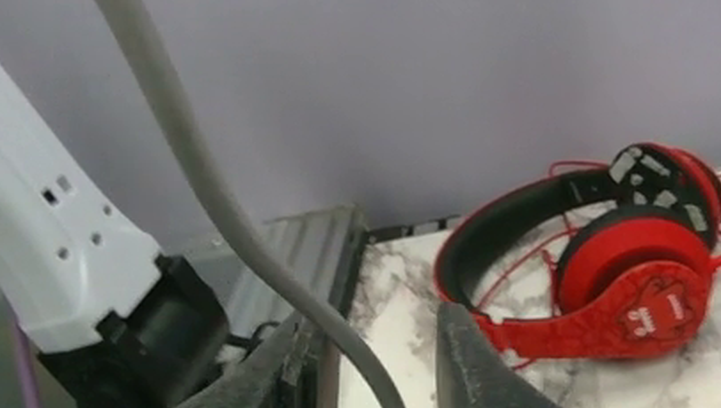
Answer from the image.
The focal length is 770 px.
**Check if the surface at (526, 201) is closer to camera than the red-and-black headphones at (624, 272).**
Nope

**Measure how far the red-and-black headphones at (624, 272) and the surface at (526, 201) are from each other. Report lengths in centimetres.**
16.3 centimetres

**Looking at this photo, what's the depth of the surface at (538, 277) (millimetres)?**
537 millimetres

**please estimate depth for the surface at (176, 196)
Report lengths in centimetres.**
73.1 centimetres

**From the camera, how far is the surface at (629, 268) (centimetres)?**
40.0 centimetres

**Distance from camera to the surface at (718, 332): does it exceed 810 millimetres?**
Nope

